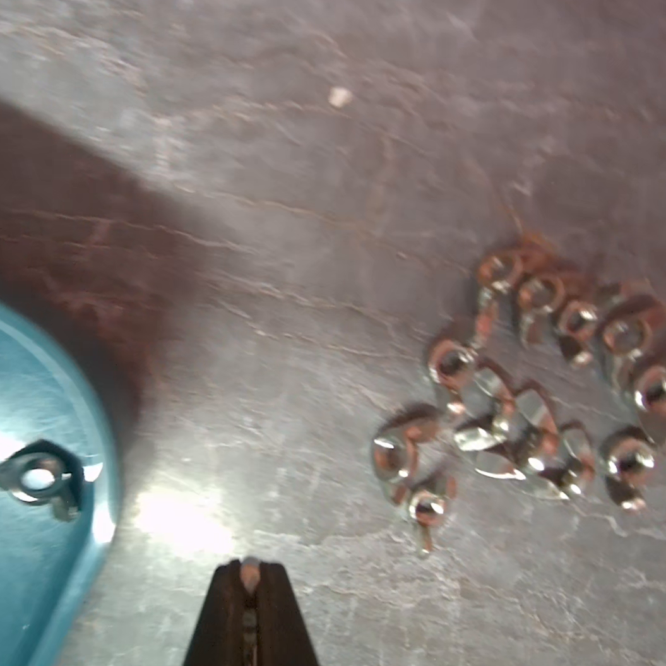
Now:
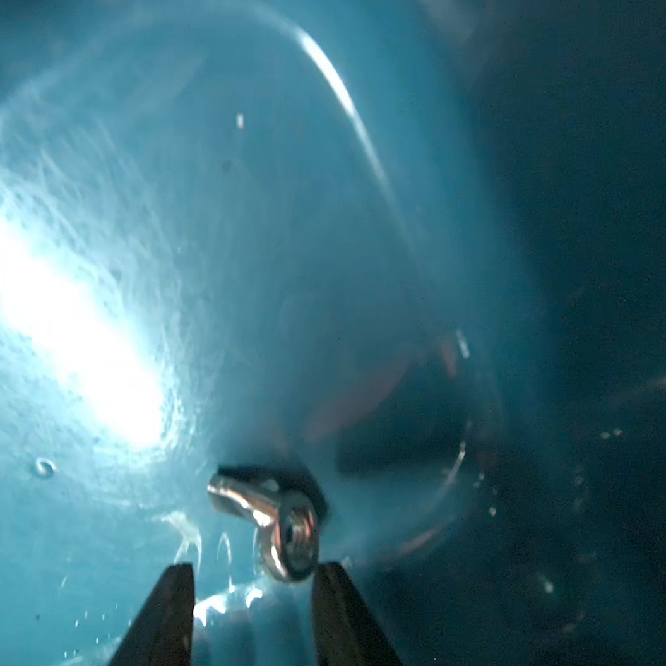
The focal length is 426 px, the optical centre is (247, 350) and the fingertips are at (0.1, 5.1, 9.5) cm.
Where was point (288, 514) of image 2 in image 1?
[20, 473]
